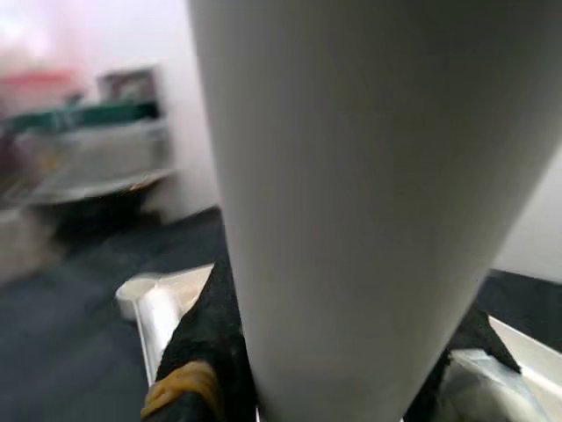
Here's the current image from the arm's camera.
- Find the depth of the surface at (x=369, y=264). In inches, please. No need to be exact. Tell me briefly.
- The camera is separated from the surface at (x=369, y=264) by 2 inches.
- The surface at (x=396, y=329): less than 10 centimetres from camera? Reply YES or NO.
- YES.
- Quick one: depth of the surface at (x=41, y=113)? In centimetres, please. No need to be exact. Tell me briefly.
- The surface at (x=41, y=113) lies at roughly 86 centimetres from the camera.
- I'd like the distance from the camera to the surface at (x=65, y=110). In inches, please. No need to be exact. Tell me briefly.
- Along the camera's viewing axis, the surface at (x=65, y=110) is 33 inches out.
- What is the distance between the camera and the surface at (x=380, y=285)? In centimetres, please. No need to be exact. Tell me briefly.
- The surface at (x=380, y=285) appears at a camera distance of 5 centimetres.
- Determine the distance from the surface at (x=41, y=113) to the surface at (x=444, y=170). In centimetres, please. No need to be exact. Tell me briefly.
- As the crow flies, the surface at (x=41, y=113) to the surface at (x=444, y=170) is 104 centimetres.
